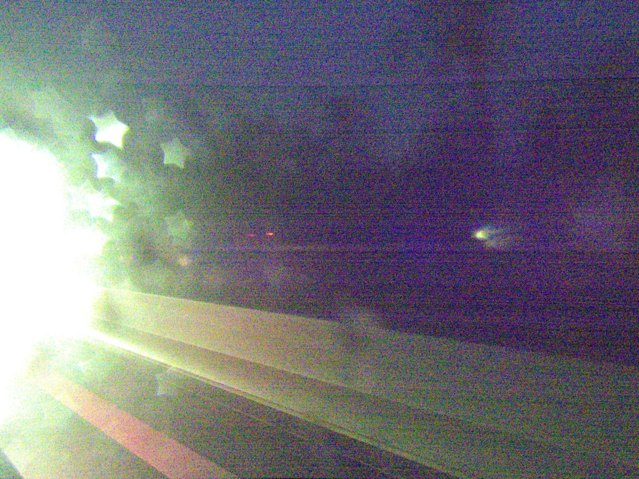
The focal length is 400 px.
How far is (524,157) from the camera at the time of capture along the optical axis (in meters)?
29.1

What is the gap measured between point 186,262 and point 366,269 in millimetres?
3715

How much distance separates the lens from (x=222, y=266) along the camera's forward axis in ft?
20.0

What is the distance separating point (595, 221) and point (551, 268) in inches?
1051

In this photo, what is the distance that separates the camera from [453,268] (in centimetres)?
405

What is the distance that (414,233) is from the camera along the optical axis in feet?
120

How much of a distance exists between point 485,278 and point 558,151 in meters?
28.9

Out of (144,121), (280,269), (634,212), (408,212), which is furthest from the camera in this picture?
(408,212)

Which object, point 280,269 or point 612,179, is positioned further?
point 612,179

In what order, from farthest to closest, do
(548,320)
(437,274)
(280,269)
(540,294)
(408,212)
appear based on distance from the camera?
1. (408,212)
2. (280,269)
3. (437,274)
4. (540,294)
5. (548,320)

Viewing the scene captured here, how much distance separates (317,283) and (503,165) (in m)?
29.5

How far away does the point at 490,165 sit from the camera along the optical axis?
106 feet

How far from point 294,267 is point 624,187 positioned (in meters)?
27.4

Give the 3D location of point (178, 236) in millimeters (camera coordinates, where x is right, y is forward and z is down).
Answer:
(-22752, 62686, -436)

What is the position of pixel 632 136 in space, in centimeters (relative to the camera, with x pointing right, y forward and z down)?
(1998, 2703, -644)

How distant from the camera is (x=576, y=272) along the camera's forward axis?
11.5 ft

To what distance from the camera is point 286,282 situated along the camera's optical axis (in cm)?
501

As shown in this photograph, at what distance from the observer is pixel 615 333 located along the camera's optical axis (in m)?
2.71

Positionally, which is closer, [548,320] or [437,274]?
[548,320]

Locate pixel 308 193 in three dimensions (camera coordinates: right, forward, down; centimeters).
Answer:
(-135, 4439, -497)

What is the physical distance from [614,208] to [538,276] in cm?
2868

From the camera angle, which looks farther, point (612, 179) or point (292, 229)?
point (612, 179)

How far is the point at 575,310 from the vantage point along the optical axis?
9.98 feet
